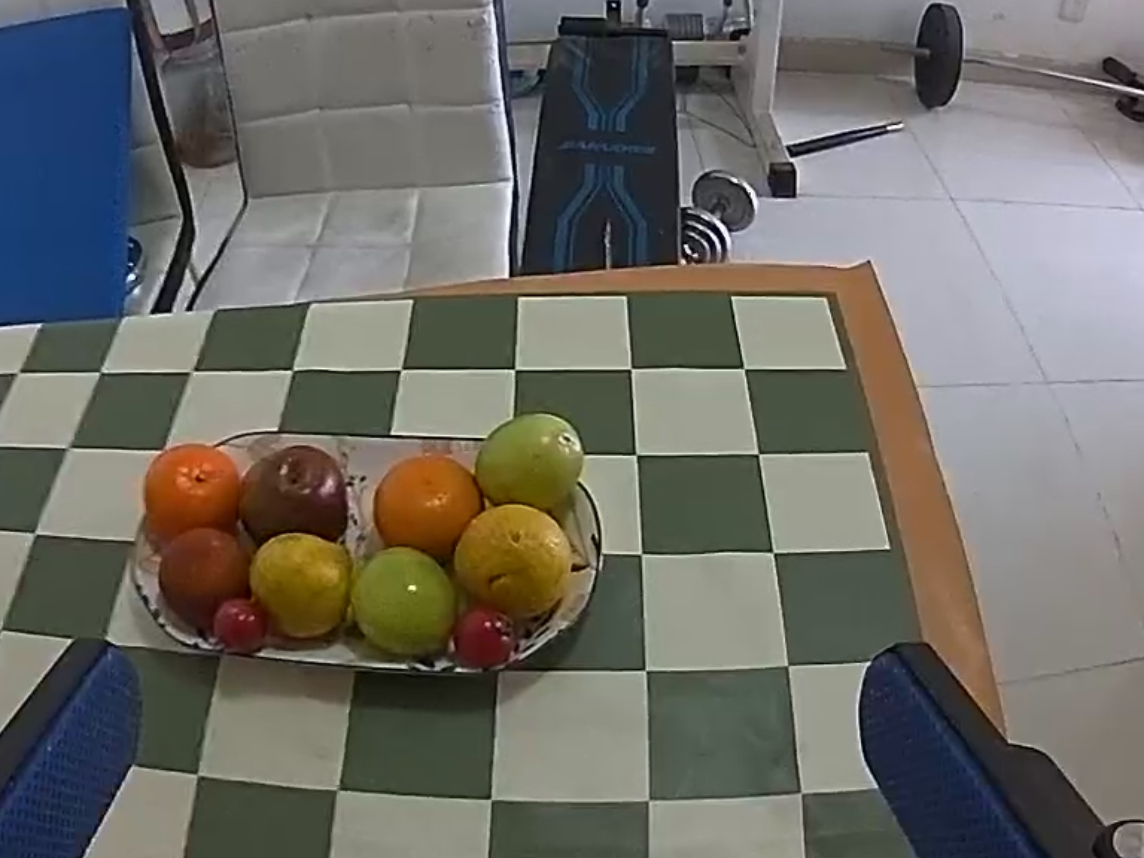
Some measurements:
Question: From this view, does the green fruit near x=399, y=592 appear narrower than 4 centimetres? Yes or no?
Answer: No.

Question: Which direction must the red apple near x=243, y=626 be moved, horizontally, to be centred in the photograph?
Answer: Right.

Question: To move the red apple near x=243, y=626 onto the spot where the green fruit near x=399, y=592 is, which way and how far in camera left/right, up/down and forward/back?
Answer: Right 8.3 centimetres / up 2.1 centimetres / forward 0.2 centimetres.

